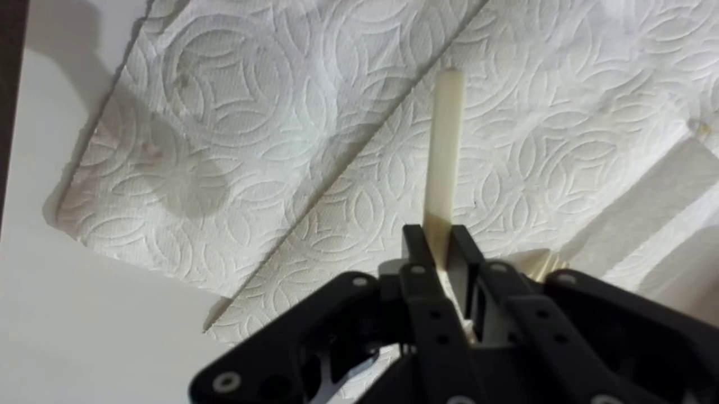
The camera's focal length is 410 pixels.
Input: Does the spot at pixel [515, 303] appear deeper in the image than the spot at pixel [414, 201]?
Output: no
Input: nearer the camera? the spot at pixel [672, 262] or the spot at pixel [303, 232]
Output: the spot at pixel [303, 232]
Input: Which lies at a shorter distance from the camera: the spot at pixel [381, 65] or the spot at pixel [497, 368]?
Output: the spot at pixel [497, 368]
Input: Camera-to-spot at pixel [349, 293] range, in m? Round it.
Output: 0.11 metres
